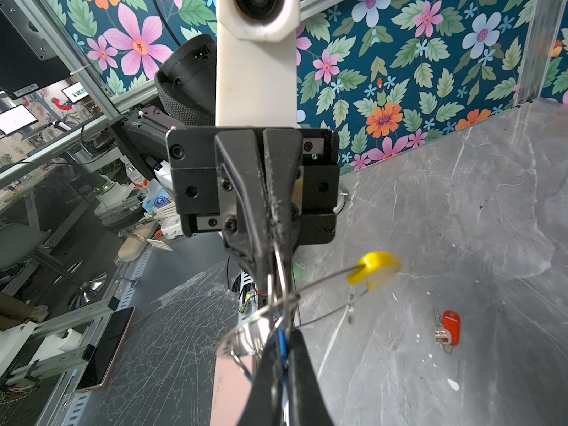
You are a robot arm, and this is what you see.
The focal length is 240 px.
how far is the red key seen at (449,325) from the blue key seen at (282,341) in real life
38.3cm
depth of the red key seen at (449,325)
35.4cm
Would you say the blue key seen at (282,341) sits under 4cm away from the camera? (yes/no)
no
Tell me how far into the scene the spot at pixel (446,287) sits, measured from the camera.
39.3cm
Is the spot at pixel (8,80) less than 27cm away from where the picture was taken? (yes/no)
no
